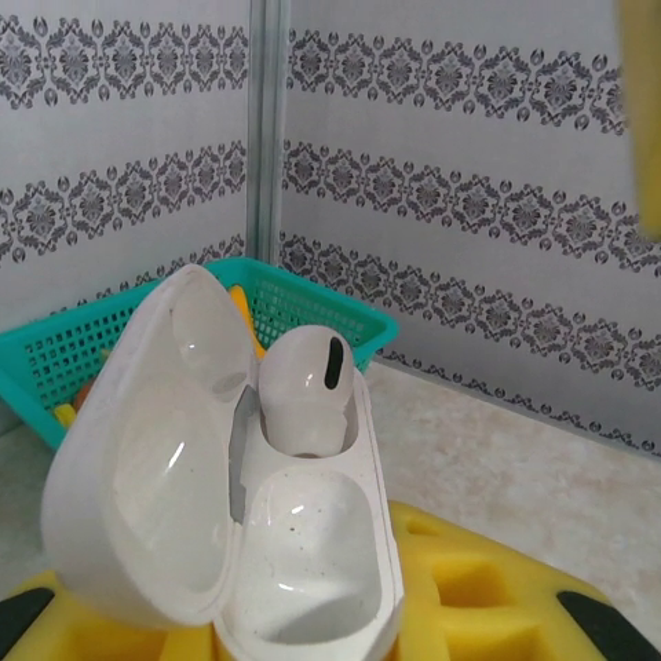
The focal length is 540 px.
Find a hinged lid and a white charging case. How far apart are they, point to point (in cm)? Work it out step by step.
Hinged lid: at (141, 517), depth ≈ 5.4 cm
White charging case: at (181, 522), depth ≈ 5.9 cm
Offset across the image ≈ 0.4 cm
Depth offset = 5.9 - 5.4 = 0.5 cm
Distance = √(offset across the image² + depth offset²) = √(0.4² + 0.5²) = 0.6 cm
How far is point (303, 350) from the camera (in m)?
0.083
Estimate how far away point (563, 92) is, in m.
0.551
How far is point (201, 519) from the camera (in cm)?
6.2
